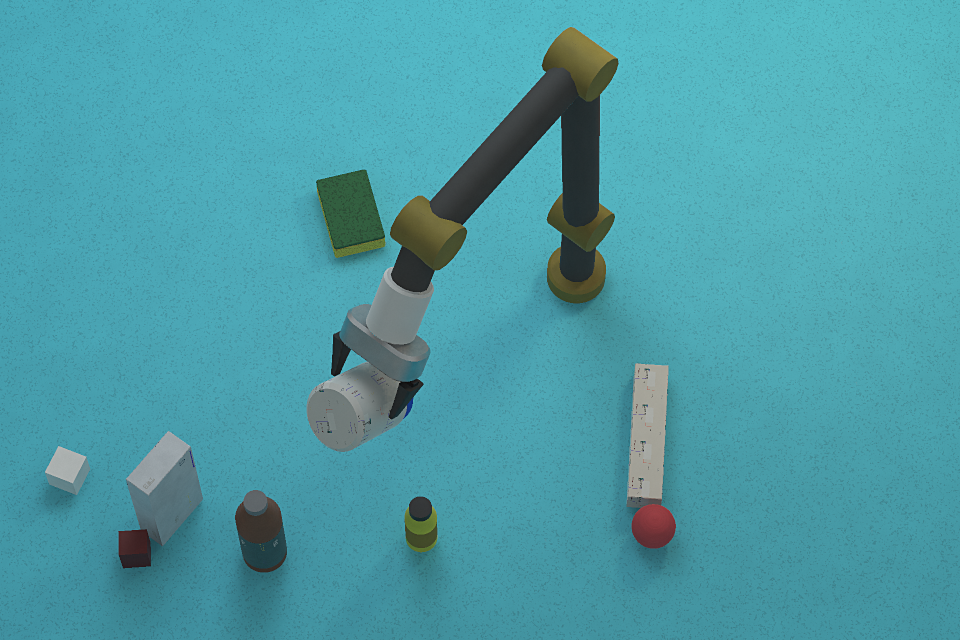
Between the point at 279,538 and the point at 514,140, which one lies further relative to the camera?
the point at 279,538

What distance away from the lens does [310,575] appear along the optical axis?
3.456m

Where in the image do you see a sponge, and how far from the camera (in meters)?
(350, 213), 3.661 meters

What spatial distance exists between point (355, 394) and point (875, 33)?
1.114 meters

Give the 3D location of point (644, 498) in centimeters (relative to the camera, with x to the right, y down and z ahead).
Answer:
(21.8, 23.6, 347.0)

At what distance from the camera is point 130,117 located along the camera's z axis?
3.765 metres

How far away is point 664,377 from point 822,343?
9.28 inches

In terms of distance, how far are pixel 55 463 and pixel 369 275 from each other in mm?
512

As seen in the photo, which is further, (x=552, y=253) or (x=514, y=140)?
(x=552, y=253)

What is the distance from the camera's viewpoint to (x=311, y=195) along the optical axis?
3.710 meters

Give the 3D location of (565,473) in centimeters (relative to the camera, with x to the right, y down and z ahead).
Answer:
(11.5, 20.6, 352.3)

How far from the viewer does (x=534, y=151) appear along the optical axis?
147.38 inches

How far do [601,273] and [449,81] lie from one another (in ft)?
1.293

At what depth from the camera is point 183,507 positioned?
3.454 metres

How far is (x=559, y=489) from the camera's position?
138.28 inches

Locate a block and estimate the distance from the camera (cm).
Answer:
(134, 548), 342.0 cm

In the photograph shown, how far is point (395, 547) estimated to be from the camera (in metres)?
3.474

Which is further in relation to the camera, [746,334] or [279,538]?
[746,334]

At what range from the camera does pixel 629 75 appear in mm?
3801
